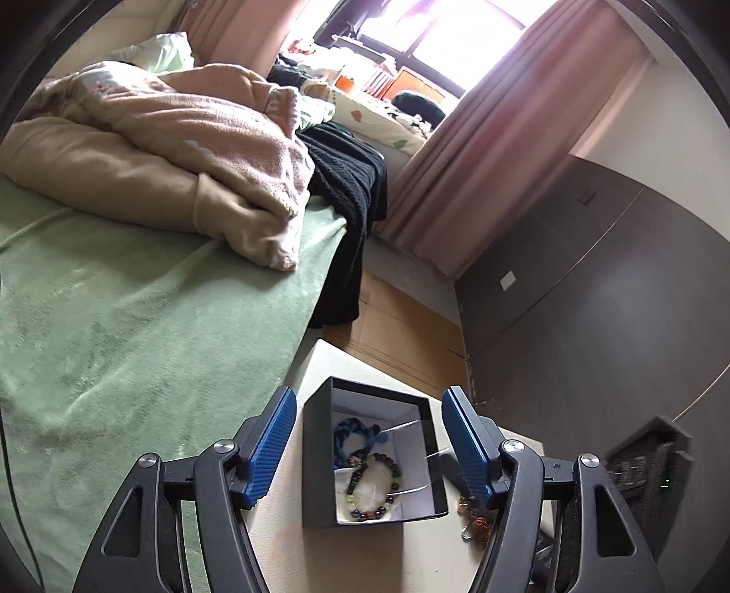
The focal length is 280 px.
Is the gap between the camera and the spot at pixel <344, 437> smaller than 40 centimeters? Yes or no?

yes

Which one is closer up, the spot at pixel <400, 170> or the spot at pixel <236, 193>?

the spot at pixel <236, 193>

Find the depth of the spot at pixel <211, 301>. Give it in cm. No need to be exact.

around 26 centimeters

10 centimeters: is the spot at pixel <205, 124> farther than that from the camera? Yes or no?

yes

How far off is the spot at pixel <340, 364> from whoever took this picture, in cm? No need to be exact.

around 30 centimeters

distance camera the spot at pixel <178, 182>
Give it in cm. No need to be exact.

around 24 centimeters

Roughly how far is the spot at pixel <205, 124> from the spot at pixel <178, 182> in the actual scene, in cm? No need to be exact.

around 10 centimeters

